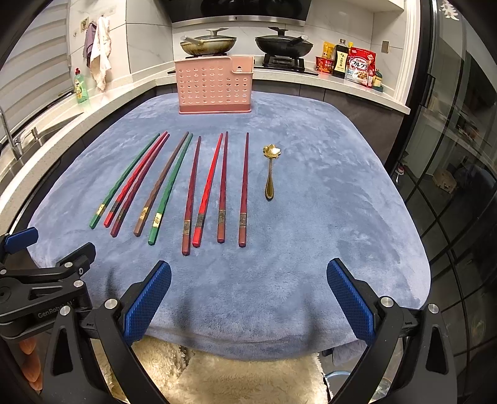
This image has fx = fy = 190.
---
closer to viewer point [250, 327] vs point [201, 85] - Point [250, 327].
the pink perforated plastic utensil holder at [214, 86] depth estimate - 14.7 inches.
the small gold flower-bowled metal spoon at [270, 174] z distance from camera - 10.6 inches.
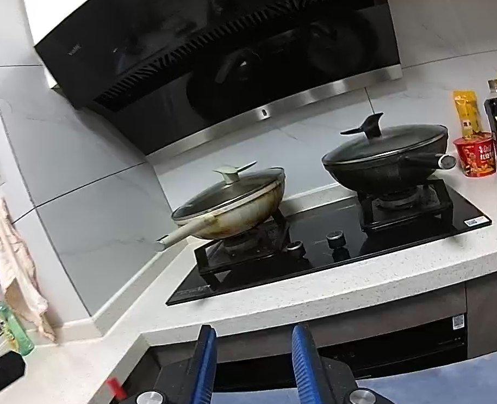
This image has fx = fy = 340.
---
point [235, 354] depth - 25.6 inches.
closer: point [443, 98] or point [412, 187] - Point [412, 187].
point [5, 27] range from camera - 26.4 inches.
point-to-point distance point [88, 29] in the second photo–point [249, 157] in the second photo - 26.1 inches.
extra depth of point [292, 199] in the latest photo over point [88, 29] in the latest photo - 15.8 inches.
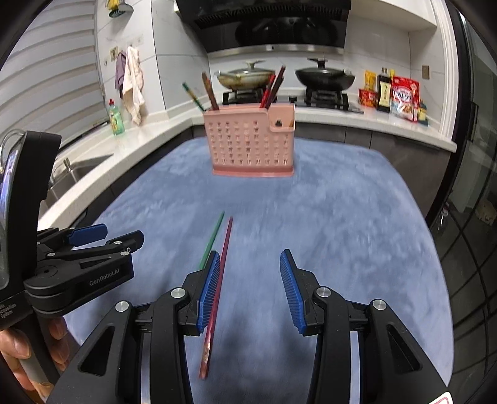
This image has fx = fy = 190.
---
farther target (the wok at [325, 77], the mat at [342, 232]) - The wok.
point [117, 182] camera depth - 18.3 inches.
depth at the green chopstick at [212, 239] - 11.0 inches.
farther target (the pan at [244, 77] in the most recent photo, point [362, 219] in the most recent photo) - The pan at [244, 77] in the most recent photo.
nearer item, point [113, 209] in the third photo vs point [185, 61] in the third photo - Point [113, 209] in the third photo.
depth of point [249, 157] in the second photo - 44.8 inches.
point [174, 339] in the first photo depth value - 5.2 inches.
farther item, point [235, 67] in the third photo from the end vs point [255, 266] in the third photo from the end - Point [235, 67] in the third photo from the end.
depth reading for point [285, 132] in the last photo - 13.6 inches.
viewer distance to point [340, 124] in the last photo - 25.6 inches.
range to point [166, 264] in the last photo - 9.9 inches.
